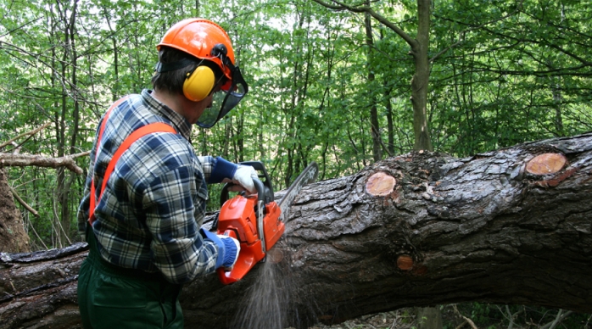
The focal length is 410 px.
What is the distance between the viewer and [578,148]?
6.06ft

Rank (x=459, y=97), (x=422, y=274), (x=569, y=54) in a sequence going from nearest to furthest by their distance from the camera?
1. (x=422, y=274)
2. (x=569, y=54)
3. (x=459, y=97)

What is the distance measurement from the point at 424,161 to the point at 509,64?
4.98 metres

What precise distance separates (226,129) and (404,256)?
784 cm

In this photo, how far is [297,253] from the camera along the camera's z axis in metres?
2.29

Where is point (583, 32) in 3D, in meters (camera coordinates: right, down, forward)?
(3.94, -1.81, 5.62)

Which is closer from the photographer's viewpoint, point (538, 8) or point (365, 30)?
point (538, 8)

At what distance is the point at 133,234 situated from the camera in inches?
59.9

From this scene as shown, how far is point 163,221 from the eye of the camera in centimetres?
139

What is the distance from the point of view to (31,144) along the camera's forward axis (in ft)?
28.7

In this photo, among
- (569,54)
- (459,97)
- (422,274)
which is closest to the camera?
(422,274)

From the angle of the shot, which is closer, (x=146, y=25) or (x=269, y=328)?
(x=269, y=328)

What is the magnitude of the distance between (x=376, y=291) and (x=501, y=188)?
2.71 ft

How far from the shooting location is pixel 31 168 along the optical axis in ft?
28.7

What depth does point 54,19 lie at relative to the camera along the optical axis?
25.3ft

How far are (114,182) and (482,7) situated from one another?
555 centimetres

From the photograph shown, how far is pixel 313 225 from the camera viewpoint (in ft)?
7.64

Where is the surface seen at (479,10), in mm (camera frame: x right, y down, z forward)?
(2437, -2043, 5441)

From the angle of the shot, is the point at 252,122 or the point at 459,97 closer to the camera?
the point at 459,97

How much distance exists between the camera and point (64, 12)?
7.54m

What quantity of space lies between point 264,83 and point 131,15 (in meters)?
2.65

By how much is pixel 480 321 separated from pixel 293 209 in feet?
15.7

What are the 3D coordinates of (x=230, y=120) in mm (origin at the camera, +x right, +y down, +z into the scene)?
(-1388, -922, 8656)
